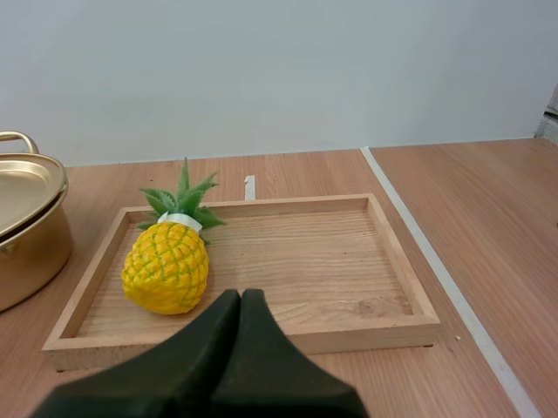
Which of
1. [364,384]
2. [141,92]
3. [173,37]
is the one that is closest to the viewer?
[364,384]

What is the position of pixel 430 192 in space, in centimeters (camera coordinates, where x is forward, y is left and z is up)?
(39.0, -17.2, 2.3)

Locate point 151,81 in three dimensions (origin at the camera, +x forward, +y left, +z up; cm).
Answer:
(41.6, 16.1, 16.3)

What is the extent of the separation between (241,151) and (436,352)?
13.75 inches

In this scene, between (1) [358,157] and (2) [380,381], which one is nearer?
(2) [380,381]

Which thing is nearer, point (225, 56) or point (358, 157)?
point (225, 56)

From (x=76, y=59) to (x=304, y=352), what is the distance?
16.31 inches

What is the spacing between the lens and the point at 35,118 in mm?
433

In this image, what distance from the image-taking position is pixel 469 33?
40.9 centimetres

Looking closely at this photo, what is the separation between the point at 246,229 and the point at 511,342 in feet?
0.759

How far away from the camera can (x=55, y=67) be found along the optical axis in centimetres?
39.9

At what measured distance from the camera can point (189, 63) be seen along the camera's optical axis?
1.336 feet

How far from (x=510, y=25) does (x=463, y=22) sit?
0.061m

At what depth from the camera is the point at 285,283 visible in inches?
10.83

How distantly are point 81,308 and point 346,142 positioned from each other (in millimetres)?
378

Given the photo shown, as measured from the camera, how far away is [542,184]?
0.397 m

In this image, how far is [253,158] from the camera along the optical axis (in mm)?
476

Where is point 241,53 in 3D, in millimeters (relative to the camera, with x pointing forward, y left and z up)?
(405, 48, 192)

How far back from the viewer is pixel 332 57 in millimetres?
414

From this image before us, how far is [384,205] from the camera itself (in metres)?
0.374

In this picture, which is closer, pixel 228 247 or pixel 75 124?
pixel 228 247

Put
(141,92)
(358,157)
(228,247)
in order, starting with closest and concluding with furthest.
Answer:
(228,247)
(141,92)
(358,157)

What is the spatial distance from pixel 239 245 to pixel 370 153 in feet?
0.840
